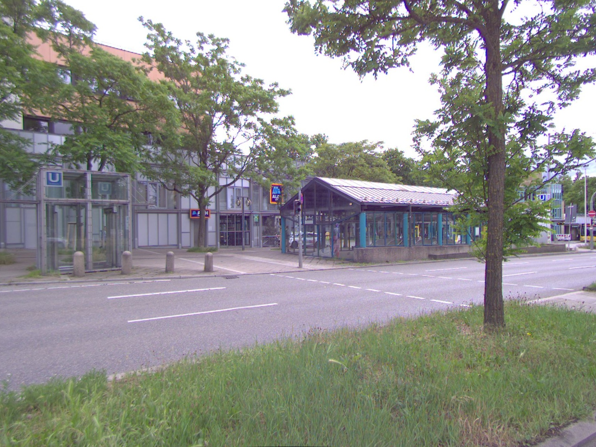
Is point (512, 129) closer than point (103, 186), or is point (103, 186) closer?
point (512, 129)

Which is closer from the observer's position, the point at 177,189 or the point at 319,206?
the point at 319,206

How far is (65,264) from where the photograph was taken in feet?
47.6

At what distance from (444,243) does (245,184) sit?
1783 centimetres

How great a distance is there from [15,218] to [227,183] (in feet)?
49.6

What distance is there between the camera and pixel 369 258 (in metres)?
18.5

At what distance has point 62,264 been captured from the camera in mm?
14443

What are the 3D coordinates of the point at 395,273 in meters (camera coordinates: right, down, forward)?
(3.49, 1.72, 13.21)

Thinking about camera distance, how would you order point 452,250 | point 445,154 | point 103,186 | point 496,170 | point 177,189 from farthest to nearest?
point 177,189 → point 452,250 → point 103,186 → point 445,154 → point 496,170

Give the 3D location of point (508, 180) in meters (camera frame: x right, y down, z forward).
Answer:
(2.62, -0.51, 4.63)

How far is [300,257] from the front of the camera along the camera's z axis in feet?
64.1

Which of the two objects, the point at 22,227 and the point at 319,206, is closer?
the point at 319,206

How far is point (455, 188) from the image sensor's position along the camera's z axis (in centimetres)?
518

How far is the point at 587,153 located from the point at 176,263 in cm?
1396

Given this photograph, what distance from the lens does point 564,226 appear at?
64.9m

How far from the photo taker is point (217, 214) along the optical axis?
3134 centimetres

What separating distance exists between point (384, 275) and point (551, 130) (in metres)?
8.02

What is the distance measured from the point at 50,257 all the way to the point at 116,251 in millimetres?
2173

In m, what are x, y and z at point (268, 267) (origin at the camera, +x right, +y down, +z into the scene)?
(-1.25, 1.76, 15.33)

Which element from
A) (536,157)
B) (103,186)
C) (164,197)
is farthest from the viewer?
(164,197)

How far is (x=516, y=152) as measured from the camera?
5.12 metres

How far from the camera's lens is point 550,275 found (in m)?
12.1

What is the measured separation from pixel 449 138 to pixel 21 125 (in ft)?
99.6
